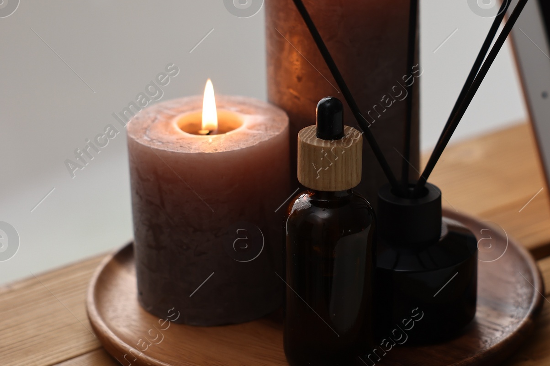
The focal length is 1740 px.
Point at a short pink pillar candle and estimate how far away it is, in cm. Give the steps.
Pixel: (208, 208)
Endpoints: (197, 96), (210, 325)
Apparent size = sqrt((210 - 197)^2 + (325 - 96)^2) = 229 px
Actual size ≈ 10.0 cm
Distance = focal length * actual size / apparent size = 1740 * 10.0 / 229 = 76.0 cm
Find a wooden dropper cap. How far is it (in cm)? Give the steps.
Pixel: (329, 150)
Endpoints: (329, 191), (330, 96)
Apparent size = sqrt((330 - 329)^2 + (191 - 96)^2) = 95 px
Actual size ≈ 3.9 cm
Distance = focal length * actual size / apparent size = 1740 * 3.9 / 95 = 71.4 cm
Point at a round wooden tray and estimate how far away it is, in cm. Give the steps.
Pixel: (264, 358)
Endpoints: (110, 352), (531, 329)
Apparent size = sqrt((531 - 110)^2 + (352 - 329)^2) = 422 px
Actual size ≈ 18.3 cm
Distance = focal length * actual size / apparent size = 1740 * 18.3 / 422 = 75.5 cm
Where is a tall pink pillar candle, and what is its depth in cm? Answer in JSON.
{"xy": [347, 32], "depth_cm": 76.6}
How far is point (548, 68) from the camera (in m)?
0.896
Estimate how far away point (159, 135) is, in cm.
76.6
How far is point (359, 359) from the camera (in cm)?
74.4
